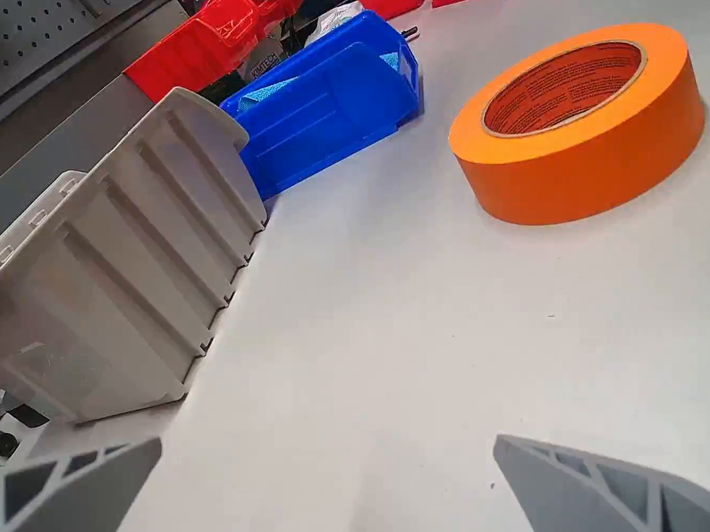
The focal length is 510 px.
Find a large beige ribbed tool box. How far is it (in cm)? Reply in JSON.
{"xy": [88, 309], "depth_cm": 26.3}
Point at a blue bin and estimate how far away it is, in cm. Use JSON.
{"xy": [342, 97], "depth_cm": 39.2}
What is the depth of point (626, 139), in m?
0.193
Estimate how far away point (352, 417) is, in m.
0.216
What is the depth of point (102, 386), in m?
0.296
